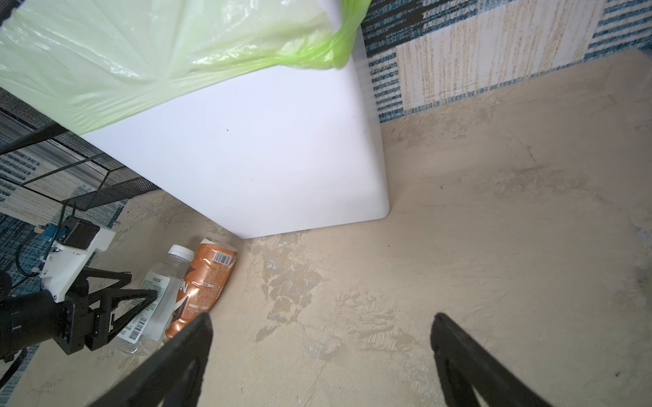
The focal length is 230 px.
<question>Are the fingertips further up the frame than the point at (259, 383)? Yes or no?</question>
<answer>yes</answer>
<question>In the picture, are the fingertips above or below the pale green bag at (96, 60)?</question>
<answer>below</answer>
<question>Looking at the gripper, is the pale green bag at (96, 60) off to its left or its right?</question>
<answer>left</answer>
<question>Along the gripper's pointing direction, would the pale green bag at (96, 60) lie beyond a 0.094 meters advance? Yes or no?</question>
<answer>yes</answer>
